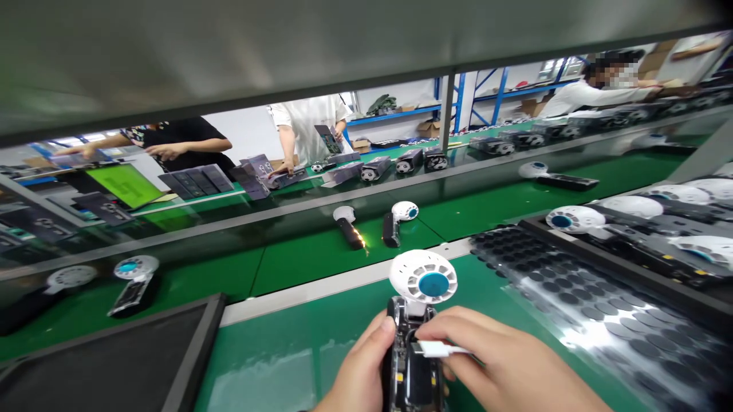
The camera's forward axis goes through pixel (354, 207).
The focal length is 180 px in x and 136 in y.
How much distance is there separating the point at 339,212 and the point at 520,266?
1.225 ft

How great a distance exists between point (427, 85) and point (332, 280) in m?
3.768

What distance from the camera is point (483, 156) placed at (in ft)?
3.174

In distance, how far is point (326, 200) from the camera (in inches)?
43.06

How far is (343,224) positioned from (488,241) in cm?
29.7

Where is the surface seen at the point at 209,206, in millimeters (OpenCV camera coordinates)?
(-843, -6, 1046)

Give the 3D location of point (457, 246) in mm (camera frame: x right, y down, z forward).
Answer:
(201, 104, 353)

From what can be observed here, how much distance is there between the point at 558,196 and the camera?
465 millimetres

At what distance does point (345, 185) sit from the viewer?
0.899 m

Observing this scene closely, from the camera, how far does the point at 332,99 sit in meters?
1.055

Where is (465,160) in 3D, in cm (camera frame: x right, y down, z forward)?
(235.0, -131.3, 383.6)

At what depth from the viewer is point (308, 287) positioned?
32.2 cm

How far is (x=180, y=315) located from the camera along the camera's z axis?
30.1 cm

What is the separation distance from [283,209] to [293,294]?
2.330 ft

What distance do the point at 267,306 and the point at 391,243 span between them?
0.856ft

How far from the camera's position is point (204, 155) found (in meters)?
1.221

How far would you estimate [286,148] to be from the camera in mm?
977

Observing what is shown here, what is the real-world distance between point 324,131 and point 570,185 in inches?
38.99
